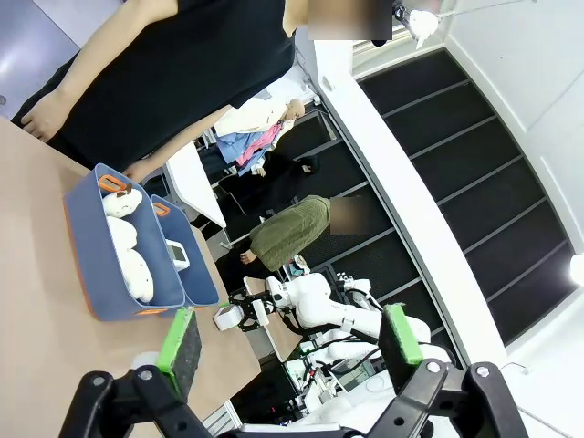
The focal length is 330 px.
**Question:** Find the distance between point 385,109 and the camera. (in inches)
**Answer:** 160.1 inches

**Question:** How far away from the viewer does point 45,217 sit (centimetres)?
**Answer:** 44.0 centimetres

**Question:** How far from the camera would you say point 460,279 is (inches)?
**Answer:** 138.2 inches

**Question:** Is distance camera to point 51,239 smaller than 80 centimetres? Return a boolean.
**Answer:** true

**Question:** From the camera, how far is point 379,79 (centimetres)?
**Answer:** 416.1 centimetres

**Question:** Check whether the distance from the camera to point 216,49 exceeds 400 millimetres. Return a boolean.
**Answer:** true

